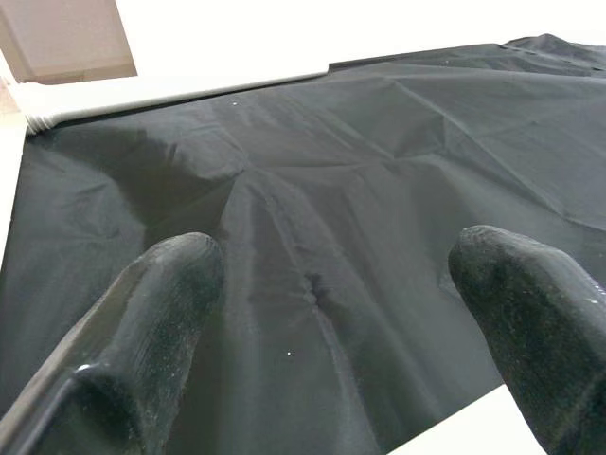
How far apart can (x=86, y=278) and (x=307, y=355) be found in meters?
0.155

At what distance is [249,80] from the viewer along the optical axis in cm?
45.5

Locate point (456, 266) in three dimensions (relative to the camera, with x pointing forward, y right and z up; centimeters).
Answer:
(9.9, 3.8, -1.0)

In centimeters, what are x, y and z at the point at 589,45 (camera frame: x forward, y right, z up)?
(65.9, 48.0, 30.7)

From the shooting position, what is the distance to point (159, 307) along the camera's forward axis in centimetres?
6.7

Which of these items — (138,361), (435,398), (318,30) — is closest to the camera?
(138,361)

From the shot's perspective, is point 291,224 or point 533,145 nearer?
point 291,224

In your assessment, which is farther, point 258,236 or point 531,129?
point 531,129

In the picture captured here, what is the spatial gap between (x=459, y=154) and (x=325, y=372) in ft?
0.855

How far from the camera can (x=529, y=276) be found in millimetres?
71

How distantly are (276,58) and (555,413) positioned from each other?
496mm

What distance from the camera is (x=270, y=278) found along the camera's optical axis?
0.255 meters

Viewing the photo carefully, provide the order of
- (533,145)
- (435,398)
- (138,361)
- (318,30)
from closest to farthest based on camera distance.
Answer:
(138,361)
(435,398)
(533,145)
(318,30)

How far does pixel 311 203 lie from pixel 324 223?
2.5 centimetres

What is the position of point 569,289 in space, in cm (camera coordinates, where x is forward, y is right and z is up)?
(6.5, 4.4, -1.1)

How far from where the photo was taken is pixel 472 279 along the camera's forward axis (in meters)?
0.091

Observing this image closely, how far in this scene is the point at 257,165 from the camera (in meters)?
0.354

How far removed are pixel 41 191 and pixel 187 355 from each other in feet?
1.050

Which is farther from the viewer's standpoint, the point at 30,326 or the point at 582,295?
the point at 30,326

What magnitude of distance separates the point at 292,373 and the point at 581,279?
0.553ft

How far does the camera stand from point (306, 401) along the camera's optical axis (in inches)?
7.76

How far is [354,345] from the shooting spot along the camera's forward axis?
222 millimetres

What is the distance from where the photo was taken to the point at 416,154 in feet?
1.223
